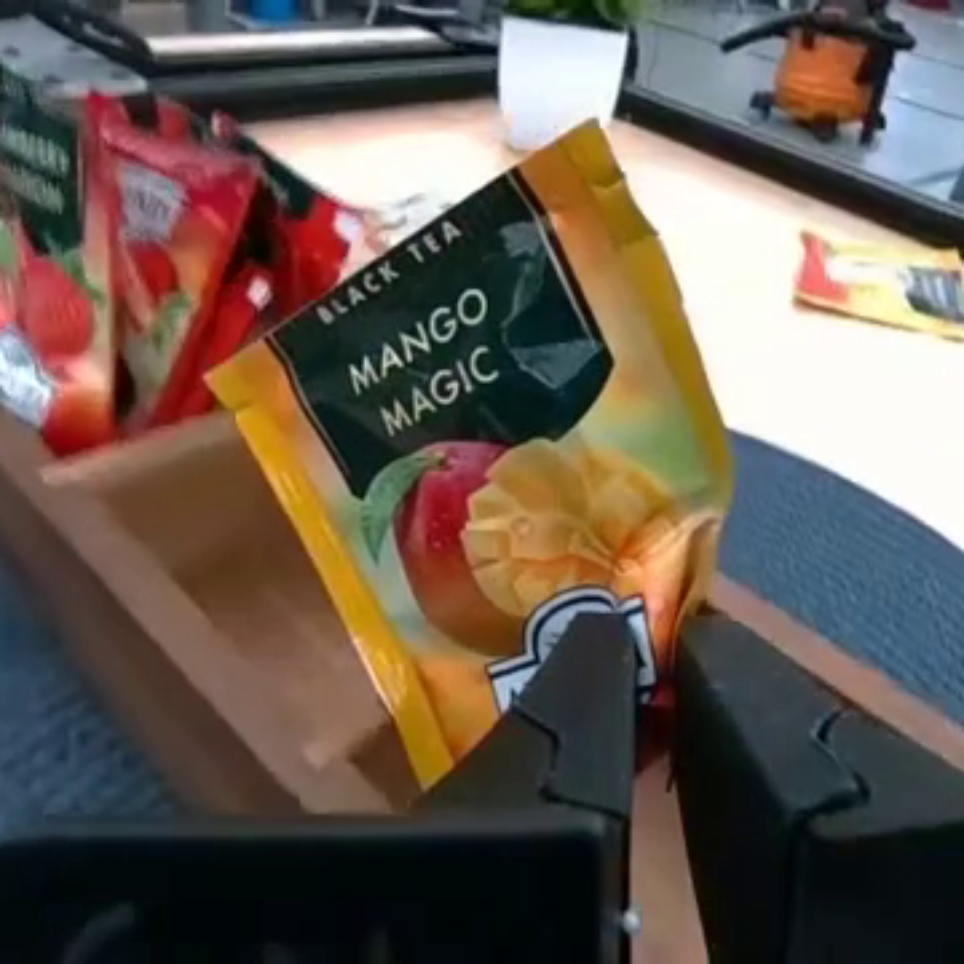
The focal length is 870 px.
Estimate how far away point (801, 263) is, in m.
0.39
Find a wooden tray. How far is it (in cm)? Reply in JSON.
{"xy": [132, 552], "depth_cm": 14.1}
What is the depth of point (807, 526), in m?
0.24
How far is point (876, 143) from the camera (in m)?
3.88
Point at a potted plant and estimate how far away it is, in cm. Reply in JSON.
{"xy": [566, 38], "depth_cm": 44.0}
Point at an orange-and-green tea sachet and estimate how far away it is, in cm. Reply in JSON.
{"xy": [469, 403], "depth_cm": 10.6}
